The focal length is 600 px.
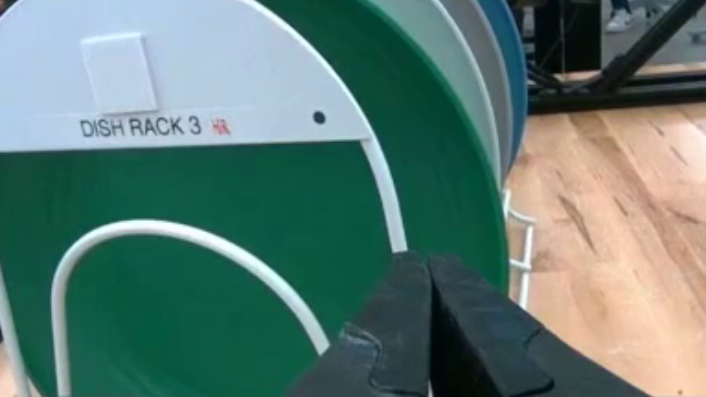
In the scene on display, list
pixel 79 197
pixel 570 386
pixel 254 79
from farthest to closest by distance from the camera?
pixel 79 197 → pixel 254 79 → pixel 570 386

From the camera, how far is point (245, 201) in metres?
0.209

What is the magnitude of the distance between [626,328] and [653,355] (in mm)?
28

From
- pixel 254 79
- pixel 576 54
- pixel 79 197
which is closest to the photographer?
pixel 254 79

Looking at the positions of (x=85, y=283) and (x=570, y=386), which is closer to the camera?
(x=570, y=386)

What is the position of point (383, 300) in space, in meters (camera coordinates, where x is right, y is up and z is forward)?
(0.004, -0.014, 0.083)

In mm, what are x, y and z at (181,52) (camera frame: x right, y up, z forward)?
(-54, 46, 188)

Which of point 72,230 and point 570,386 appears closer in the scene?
point 570,386

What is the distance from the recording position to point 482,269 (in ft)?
0.701

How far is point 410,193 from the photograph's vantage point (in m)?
0.211

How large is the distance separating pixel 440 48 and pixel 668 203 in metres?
0.341

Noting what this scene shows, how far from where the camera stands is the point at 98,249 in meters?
0.239

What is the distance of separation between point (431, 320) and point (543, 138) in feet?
2.054

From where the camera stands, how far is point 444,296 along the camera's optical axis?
8.7 centimetres

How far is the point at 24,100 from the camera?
210 millimetres

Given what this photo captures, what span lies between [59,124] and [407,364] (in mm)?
186

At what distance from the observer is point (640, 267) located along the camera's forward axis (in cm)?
41.8

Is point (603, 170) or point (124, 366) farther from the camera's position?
point (603, 170)

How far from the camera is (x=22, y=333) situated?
0.271 metres

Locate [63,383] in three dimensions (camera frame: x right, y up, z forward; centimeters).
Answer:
(-12.7, -8.1, 26.8)

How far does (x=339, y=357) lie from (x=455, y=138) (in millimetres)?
151

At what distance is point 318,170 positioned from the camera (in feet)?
0.644
